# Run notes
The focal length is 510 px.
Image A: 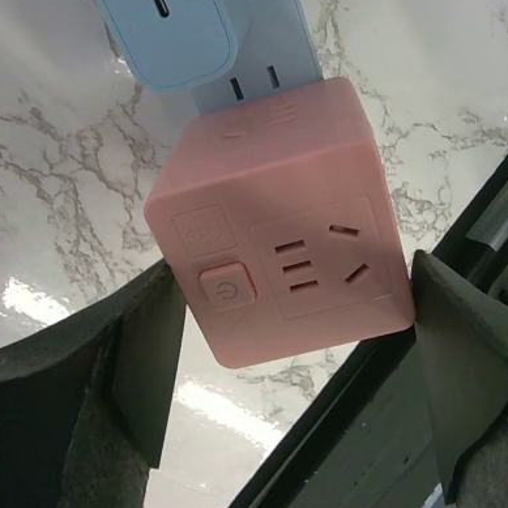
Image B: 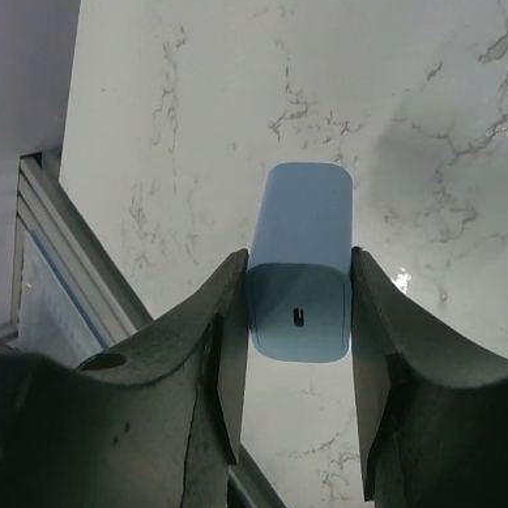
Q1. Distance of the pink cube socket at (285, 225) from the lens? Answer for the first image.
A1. approx. 125 millimeters

